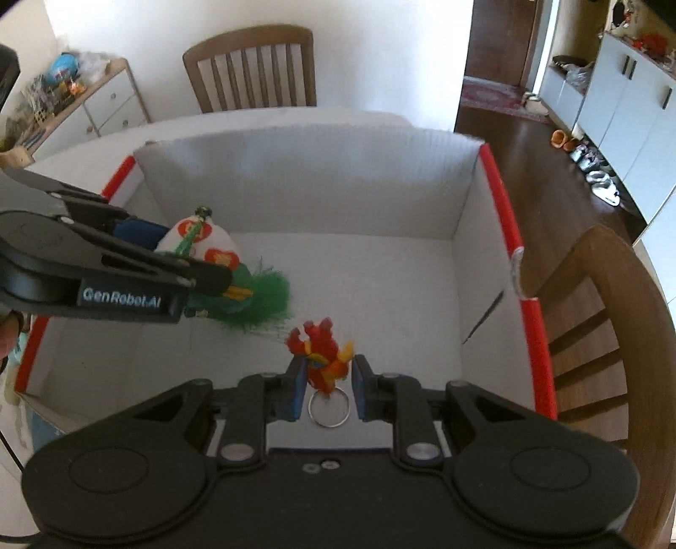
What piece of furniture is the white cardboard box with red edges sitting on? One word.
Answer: Table
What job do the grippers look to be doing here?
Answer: They seem to be picking up or placing small toys in an open box.
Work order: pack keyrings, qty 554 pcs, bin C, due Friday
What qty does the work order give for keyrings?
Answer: The work order calls for 554 pcs of keyrings.
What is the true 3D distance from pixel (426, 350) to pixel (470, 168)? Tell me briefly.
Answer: Roughly 13.6 cm in a straight line.
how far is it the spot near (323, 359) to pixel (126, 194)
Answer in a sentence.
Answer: It's about 20.3 cm.
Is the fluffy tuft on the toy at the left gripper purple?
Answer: No, it's green.
